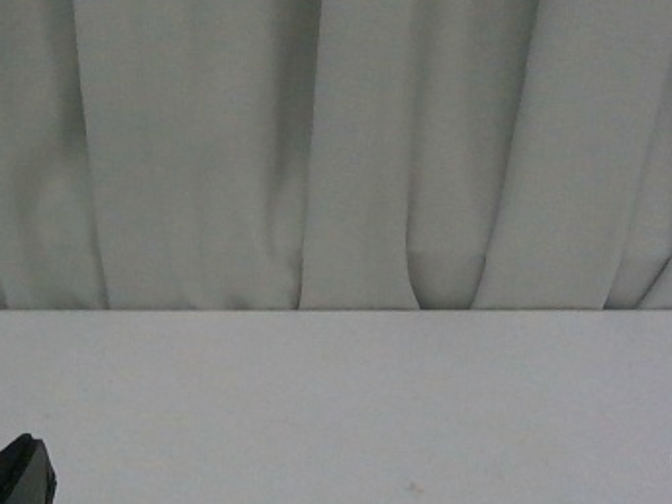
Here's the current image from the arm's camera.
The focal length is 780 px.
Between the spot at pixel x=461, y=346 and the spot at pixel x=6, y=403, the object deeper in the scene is the spot at pixel x=461, y=346.
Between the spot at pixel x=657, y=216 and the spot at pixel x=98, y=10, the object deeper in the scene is the spot at pixel x=657, y=216.
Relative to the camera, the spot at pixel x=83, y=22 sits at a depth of 43.7 cm.
